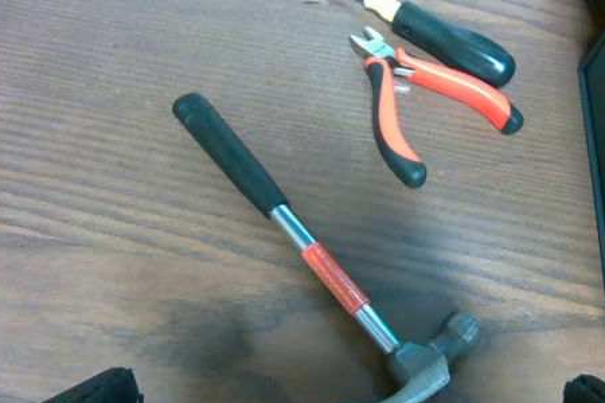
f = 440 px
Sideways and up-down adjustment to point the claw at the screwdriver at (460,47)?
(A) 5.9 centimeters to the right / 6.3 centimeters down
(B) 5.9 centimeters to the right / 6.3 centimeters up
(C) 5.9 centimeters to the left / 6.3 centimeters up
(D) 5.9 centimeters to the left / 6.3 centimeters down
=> B
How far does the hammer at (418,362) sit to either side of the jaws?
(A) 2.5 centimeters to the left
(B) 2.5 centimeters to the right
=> B
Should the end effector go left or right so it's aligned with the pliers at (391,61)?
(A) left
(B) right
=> B
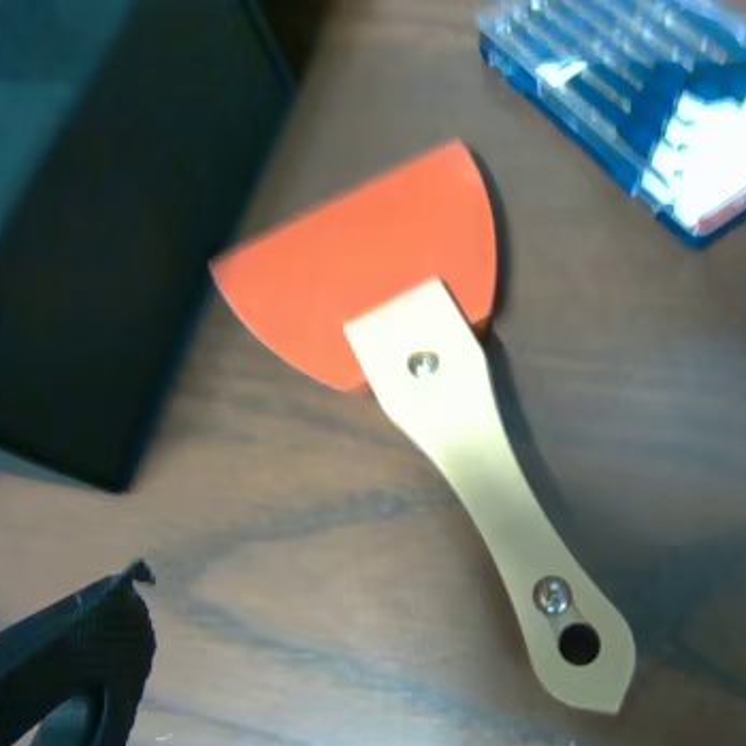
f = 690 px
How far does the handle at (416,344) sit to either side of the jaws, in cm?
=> 1.8 centimeters to the left
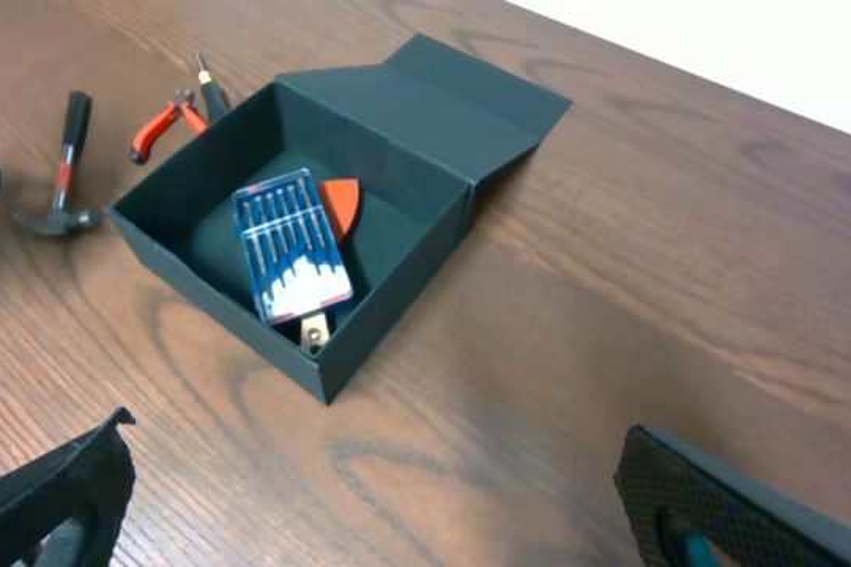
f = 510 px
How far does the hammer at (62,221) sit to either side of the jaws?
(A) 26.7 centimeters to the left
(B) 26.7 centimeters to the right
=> A
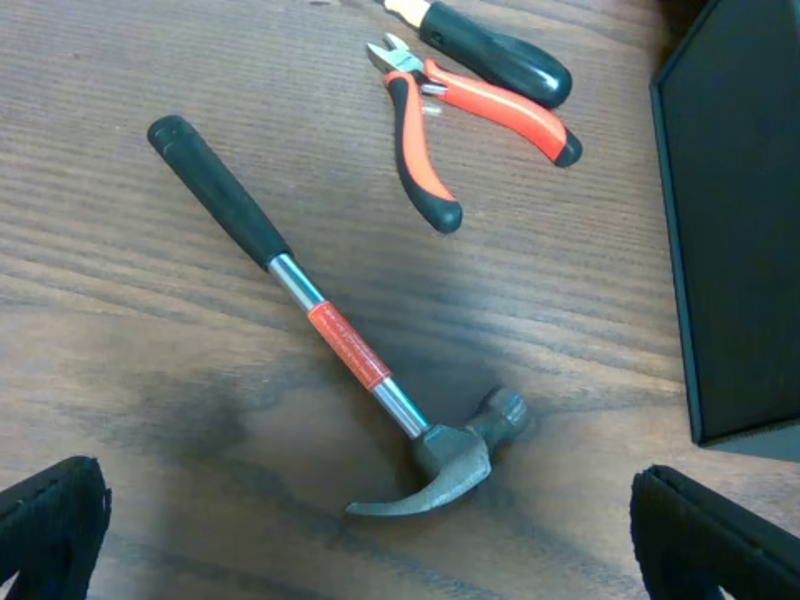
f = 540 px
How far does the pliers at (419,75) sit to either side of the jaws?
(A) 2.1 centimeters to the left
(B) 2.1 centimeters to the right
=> B
